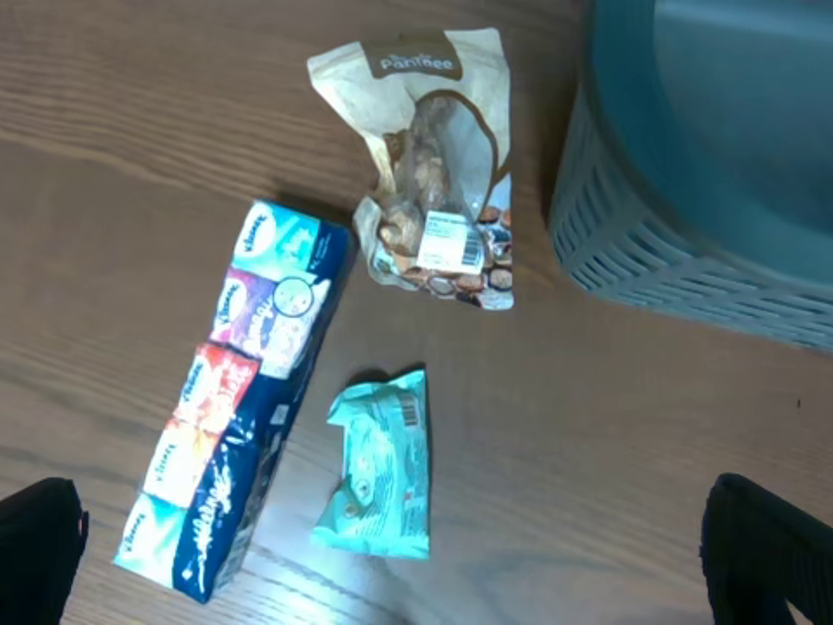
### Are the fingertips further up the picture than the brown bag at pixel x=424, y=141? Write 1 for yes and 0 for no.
0

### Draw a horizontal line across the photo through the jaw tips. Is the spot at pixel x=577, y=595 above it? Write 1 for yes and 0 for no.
0

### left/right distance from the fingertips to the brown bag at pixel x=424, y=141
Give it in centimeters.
5.2 cm to the right

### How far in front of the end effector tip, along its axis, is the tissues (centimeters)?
about 23.2 cm

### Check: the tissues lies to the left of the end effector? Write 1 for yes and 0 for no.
1

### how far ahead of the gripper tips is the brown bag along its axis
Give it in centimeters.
about 34.0 cm

